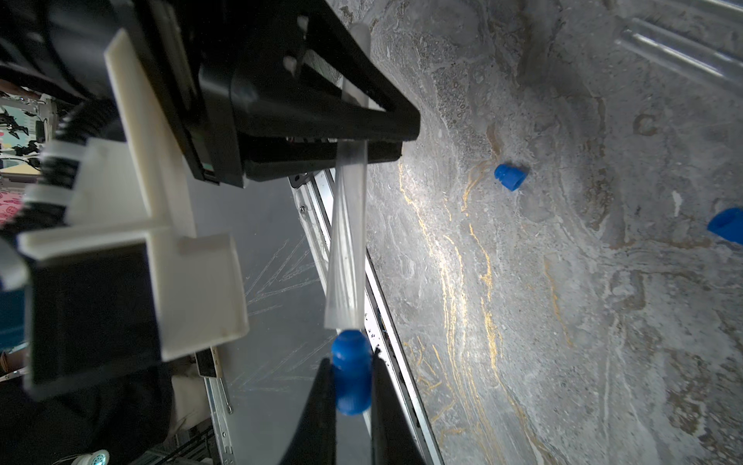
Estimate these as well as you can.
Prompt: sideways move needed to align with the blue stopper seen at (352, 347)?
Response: Around 0.003 m left.

